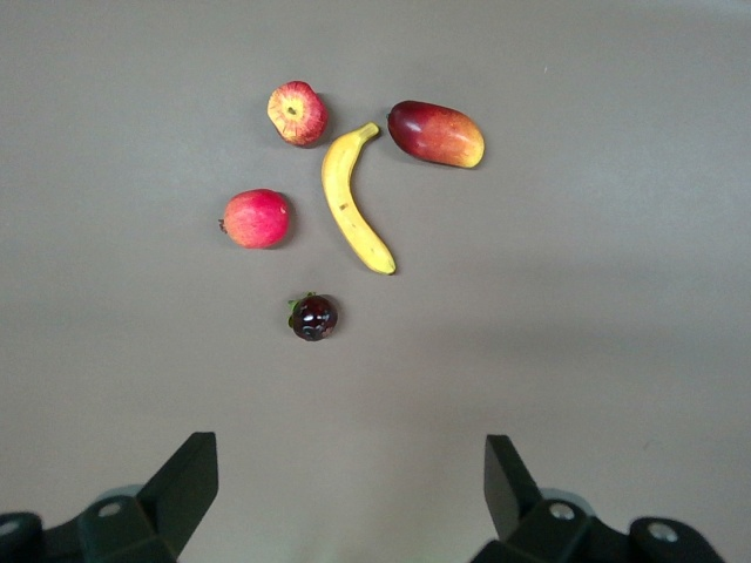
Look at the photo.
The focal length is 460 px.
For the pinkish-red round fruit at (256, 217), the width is 77 millimeters.
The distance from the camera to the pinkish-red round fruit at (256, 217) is 544 millimeters.
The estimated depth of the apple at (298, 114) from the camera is 525 millimeters.
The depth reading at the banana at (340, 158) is 558 millimeters.
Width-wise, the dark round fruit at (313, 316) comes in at 57 millimeters.
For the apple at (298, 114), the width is 61 millimeters.
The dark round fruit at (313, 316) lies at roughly 581 millimeters from the camera.
